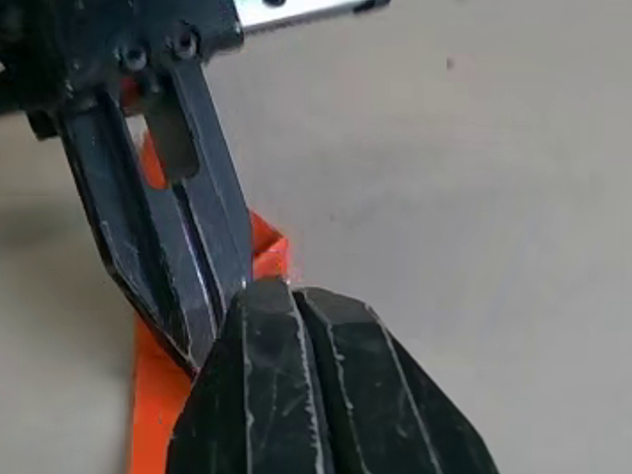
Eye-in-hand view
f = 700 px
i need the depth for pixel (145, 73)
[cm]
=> 14.7 cm
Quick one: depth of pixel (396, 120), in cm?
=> 23.7 cm
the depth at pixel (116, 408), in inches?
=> 6.5 in
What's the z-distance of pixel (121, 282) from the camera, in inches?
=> 6.0 in
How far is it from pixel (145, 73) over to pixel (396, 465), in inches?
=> 4.3 in
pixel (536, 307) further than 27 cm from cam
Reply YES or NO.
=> NO
